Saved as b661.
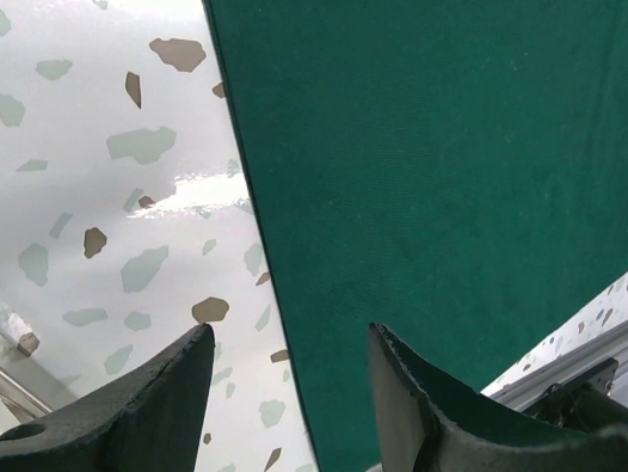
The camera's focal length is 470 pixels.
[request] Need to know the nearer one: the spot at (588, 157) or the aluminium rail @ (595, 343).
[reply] the spot at (588, 157)
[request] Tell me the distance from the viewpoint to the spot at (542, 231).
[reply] 14.8 inches
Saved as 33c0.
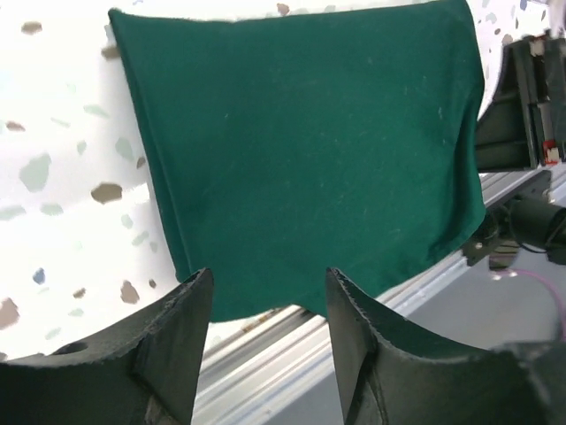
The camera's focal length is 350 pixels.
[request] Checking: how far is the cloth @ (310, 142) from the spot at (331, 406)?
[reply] 13.7 inches
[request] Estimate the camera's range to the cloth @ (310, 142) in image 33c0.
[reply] 9.3 inches
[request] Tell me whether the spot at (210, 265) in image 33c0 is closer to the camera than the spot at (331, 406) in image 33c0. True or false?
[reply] true
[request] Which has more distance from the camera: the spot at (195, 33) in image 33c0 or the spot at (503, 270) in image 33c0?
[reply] the spot at (503, 270) in image 33c0
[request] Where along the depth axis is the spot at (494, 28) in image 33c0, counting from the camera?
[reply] 15.0 inches
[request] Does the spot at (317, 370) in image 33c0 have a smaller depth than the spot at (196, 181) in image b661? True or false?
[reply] false
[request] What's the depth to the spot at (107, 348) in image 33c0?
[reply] 2.8 inches
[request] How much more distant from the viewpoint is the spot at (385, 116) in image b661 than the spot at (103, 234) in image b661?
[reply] 2.4 inches
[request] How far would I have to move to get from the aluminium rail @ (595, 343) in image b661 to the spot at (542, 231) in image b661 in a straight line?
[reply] 10.8 inches
